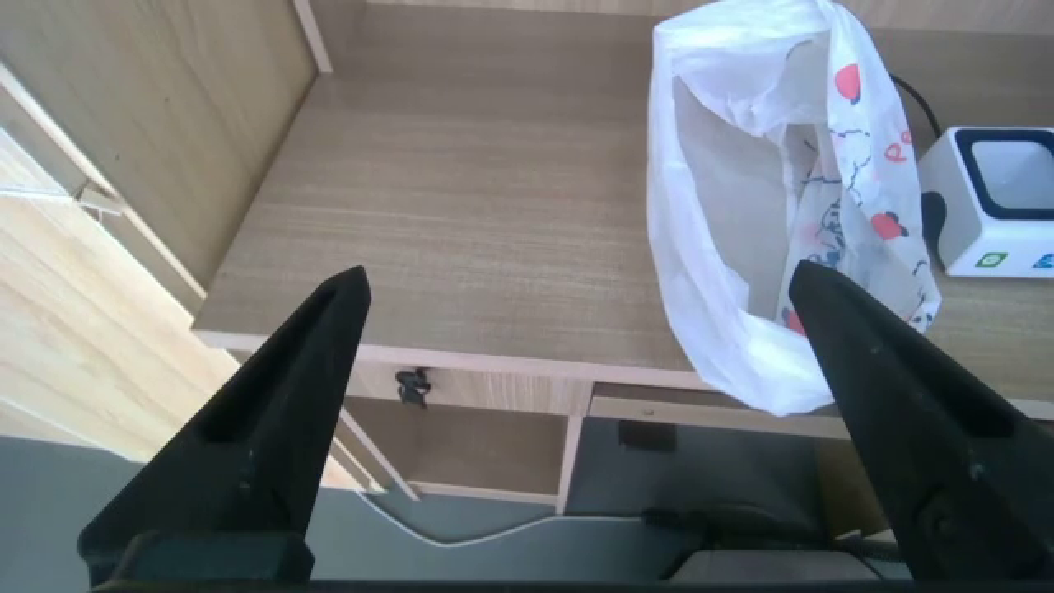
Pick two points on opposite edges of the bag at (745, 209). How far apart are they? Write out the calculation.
True span ≈ 21.6 cm
Edges: (648, 228), (918, 178)
Apparent span = √((918 − 648)² + (228 − 178)²) = 275 px
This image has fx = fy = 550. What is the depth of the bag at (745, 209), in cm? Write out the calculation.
Depth = focal length × true span / apparent span = 550 × 21.6 / 275 = 43.2 cm
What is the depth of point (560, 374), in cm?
40.8
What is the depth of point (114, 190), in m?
0.357
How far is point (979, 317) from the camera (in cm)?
42.1
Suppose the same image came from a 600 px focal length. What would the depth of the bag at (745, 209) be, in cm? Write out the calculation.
Depth = focal length × true span / apparent span = 600 × 21.6 / 275 = 47.1 cm
